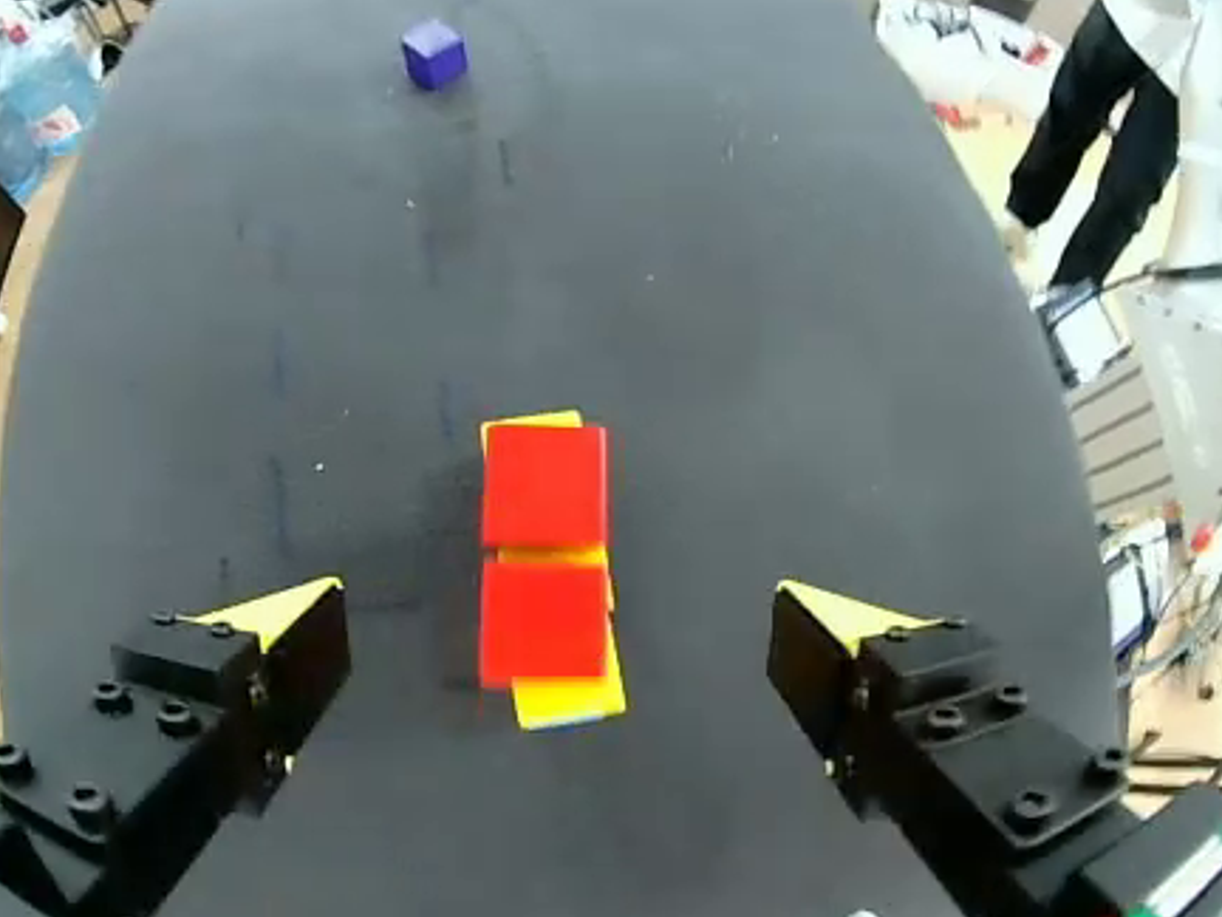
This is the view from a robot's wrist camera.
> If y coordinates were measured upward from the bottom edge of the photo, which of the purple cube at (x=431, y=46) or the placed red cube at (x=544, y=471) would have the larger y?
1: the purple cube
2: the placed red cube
1: the purple cube
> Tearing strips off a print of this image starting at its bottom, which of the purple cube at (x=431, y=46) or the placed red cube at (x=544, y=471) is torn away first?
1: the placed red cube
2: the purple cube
1: the placed red cube
